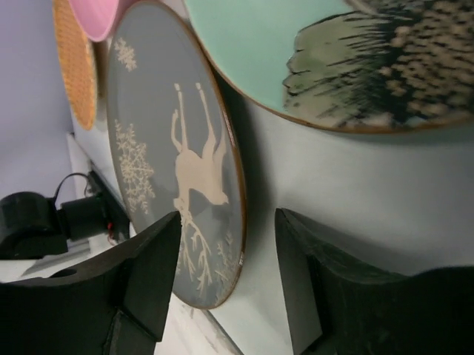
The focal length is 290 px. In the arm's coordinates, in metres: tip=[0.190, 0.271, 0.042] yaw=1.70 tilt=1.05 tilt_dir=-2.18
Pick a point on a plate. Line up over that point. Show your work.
Plate: at (173, 147)
Going straight down, the gripper lands at: (242, 213)
Error right in the picture ~ -0.100 m
Error up in the picture ~ 0.023 m
Picture right, in the arm's axes = (cos(yaw), sin(yaw)) = (cos(1.70), sin(1.70)) = (-0.129, 0.992)
Picture up, in the arm's axes = (-sin(yaw), cos(yaw)) = (-0.992, -0.129)
Move = error right * picture right + error up * picture up = -0.100 * (-0.129, 0.992) + 0.023 * (-0.992, -0.129) = (-0.010, -0.102) m
Target = tip + move = (0.190, 0.271) + (-0.010, -0.102) = (0.180, 0.169) m
Distance to move = sqrt((-0.010)**2 + (-0.102)**2) = 0.102 m
Lined up already (within 0.02 m)? 0.102 >= 0.02, so no
